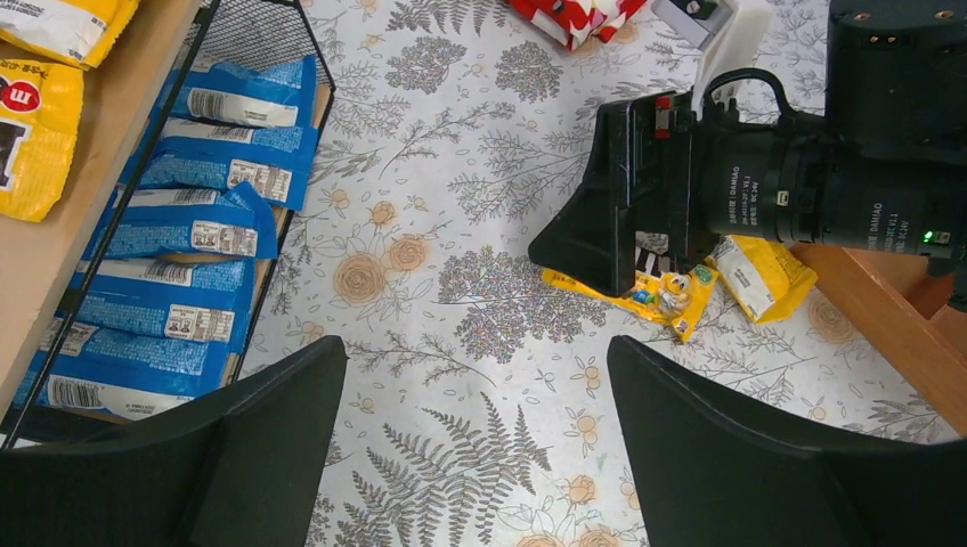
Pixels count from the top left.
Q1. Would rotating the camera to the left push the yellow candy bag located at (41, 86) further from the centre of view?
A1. no

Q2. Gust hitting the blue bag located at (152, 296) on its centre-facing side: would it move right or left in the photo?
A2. left

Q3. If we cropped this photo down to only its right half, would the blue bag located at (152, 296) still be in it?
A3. no

